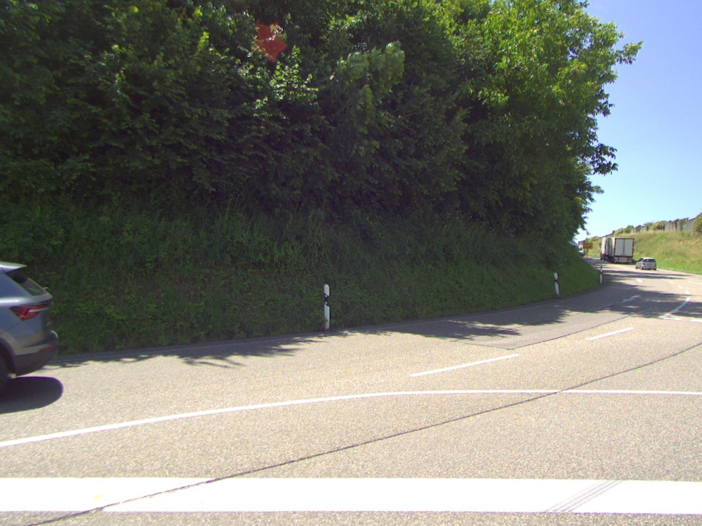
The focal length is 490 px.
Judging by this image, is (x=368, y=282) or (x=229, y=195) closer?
(x=229, y=195)

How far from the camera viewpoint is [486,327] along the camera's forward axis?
11.7 meters

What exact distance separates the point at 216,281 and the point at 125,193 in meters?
3.15

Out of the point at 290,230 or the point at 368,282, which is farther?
the point at 368,282

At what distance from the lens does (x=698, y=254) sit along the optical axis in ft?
203

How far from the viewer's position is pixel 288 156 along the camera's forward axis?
1383 cm

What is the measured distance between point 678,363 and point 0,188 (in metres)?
13.5

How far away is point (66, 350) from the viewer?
18.7 feet

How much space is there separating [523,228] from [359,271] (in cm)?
1734

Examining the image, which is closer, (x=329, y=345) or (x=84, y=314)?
(x=84, y=314)

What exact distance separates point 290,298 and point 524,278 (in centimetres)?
1360

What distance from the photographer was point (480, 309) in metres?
15.5

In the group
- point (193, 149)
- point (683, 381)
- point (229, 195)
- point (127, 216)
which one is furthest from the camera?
point (229, 195)

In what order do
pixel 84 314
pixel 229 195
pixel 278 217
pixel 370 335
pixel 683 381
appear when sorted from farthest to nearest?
1. pixel 278 217
2. pixel 229 195
3. pixel 370 335
4. pixel 683 381
5. pixel 84 314

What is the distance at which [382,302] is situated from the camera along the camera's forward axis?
14313 millimetres

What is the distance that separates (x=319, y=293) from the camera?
13.1 m

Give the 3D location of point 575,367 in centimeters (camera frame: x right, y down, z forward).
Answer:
(339, 152, 756)

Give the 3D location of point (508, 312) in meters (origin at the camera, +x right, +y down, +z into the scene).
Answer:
(4.68, 1.41, 14.84)

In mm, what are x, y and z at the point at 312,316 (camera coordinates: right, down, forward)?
(-956, 1258, 12041)

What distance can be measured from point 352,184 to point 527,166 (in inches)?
441

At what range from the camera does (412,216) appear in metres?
18.7

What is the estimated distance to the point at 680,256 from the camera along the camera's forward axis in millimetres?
66343

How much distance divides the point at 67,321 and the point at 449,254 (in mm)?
15115
